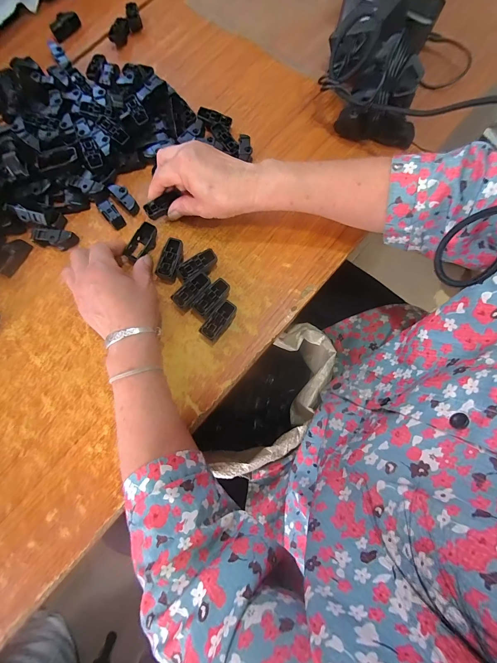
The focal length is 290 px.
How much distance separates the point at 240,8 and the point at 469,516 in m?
0.671

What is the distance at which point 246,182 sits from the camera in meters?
0.303

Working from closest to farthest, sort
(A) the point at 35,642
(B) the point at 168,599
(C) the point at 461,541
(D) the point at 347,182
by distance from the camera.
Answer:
(C) the point at 461,541 → (B) the point at 168,599 → (D) the point at 347,182 → (A) the point at 35,642

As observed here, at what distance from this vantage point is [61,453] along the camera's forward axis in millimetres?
324

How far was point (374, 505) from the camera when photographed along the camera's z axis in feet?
0.690

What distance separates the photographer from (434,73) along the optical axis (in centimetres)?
46.6

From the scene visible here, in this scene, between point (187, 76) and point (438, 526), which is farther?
point (187, 76)

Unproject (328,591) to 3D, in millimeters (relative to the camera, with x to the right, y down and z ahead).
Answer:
(48, 154, 171)

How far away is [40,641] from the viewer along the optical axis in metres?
0.749

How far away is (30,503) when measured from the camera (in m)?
0.315

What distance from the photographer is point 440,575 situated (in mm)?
151

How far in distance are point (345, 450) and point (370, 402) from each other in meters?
0.071

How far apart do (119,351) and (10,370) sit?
17.2 cm

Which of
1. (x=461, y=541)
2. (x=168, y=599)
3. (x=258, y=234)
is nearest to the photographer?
(x=461, y=541)

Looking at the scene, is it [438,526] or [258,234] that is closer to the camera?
[438,526]

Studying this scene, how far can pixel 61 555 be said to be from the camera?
0.996ft

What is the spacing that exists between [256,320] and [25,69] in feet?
1.651

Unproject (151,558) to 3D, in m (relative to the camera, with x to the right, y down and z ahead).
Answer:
(-0.072, 0.169, 0.215)

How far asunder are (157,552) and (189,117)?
1.629 feet

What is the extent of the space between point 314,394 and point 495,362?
230mm

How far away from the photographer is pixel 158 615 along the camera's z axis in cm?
19.5

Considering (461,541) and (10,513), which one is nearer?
(461,541)

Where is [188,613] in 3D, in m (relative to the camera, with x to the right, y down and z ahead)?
(-0.039, 0.183, 0.187)
